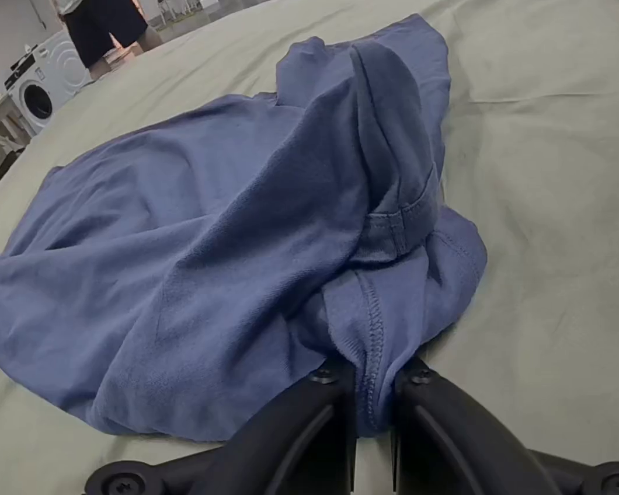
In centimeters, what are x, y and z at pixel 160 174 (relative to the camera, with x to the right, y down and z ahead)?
(-12.6, -5.8, 25.8)

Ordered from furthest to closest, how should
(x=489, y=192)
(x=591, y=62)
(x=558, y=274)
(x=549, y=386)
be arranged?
(x=591, y=62)
(x=489, y=192)
(x=558, y=274)
(x=549, y=386)

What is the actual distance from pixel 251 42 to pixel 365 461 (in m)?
0.58

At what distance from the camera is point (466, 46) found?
0.887ft

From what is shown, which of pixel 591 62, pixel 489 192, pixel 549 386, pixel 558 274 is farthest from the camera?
pixel 591 62

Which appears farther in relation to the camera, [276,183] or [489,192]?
[489,192]

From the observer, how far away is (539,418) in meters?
0.10

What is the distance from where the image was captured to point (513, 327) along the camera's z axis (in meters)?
0.12

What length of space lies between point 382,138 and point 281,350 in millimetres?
92

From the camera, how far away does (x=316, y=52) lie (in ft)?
0.86

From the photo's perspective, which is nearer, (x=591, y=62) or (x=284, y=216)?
(x=284, y=216)

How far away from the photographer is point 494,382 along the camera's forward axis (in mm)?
112

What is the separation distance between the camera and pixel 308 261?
0.441ft

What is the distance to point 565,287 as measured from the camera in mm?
119

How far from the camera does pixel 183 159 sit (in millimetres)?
264

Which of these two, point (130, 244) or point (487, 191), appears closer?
point (487, 191)

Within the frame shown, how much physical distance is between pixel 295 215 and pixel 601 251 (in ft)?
0.49

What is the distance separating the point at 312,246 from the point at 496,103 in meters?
0.19

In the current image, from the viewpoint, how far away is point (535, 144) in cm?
17.1

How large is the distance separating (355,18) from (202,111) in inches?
11.13

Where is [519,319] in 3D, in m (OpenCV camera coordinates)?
(0.088, 0.033, 0.121)

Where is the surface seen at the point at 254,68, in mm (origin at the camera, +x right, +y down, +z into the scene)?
(-79, -229, 390)

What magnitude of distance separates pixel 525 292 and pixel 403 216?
6.8 cm
